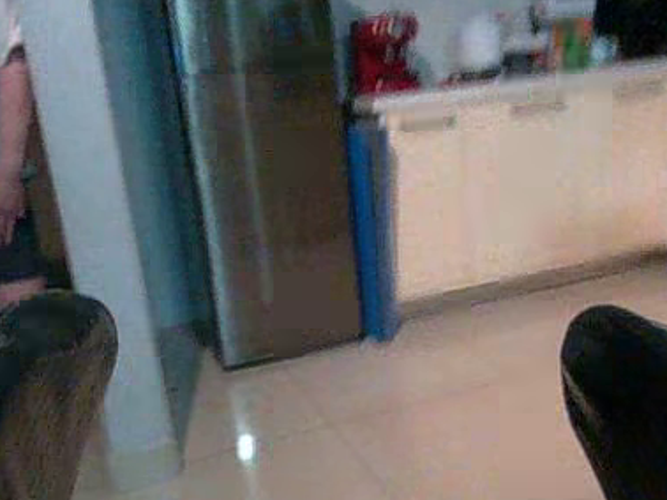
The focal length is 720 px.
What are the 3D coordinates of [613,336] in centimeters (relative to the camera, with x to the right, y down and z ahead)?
(3.6, 1.1, 9.5)

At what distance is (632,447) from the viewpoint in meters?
0.086

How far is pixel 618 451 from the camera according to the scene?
3.51 inches

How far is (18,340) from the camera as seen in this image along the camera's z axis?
73mm

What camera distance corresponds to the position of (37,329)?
0.076 meters

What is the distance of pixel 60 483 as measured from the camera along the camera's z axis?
0.085 m

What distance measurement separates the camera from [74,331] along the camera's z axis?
0.266 ft

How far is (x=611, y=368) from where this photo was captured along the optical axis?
9.1 centimetres

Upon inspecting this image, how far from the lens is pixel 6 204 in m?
1.336

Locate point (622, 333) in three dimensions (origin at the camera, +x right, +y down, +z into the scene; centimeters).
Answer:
(3.6, 1.1, 9.4)

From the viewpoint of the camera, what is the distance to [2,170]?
132.5 cm
